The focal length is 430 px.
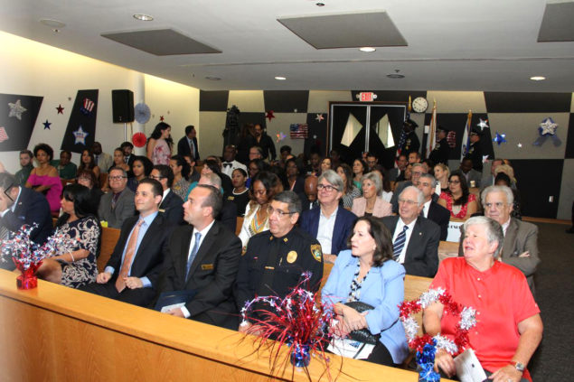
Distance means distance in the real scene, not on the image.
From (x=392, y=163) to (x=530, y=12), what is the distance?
7.60 m

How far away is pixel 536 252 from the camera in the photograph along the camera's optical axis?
3.26m

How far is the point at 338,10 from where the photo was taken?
4.14 metres

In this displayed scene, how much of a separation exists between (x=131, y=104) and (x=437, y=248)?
7671mm

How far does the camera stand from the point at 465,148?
10.1m

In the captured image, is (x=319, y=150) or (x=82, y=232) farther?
(x=319, y=150)

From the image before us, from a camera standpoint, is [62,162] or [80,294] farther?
[62,162]

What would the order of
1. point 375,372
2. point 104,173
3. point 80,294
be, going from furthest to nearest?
1. point 104,173
2. point 80,294
3. point 375,372

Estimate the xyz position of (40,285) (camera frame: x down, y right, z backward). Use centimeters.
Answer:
(55, -143, -251)

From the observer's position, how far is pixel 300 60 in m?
6.87

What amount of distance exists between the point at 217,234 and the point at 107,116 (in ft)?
24.8

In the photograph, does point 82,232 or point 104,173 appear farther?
point 104,173

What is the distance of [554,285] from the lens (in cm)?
544

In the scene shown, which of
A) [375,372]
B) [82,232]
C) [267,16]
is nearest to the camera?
[375,372]

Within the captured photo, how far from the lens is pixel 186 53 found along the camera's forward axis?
21.6ft

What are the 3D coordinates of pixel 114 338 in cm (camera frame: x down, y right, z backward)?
(73, -85, -213)

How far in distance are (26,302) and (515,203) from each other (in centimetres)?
426

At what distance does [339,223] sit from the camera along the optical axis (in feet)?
12.4

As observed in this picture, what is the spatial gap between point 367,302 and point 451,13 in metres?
3.02

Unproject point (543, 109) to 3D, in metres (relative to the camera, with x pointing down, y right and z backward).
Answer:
(-1.92, 6.05, -10.18)

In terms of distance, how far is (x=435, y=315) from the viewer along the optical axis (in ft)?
7.43

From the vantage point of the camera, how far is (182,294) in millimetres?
2787

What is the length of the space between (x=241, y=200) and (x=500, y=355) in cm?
376
